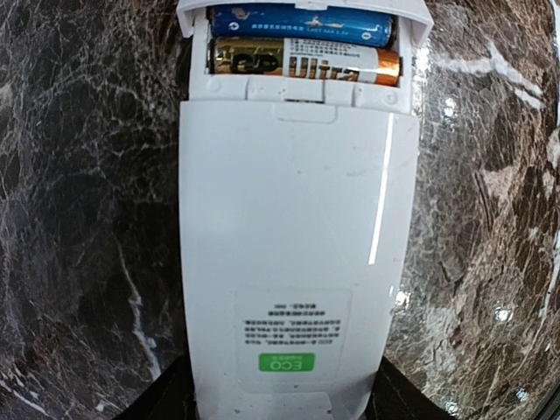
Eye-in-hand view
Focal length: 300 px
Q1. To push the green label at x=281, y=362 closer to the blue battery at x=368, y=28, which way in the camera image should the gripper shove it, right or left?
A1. Right

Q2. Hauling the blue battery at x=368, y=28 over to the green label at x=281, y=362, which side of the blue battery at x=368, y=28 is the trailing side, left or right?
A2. Right

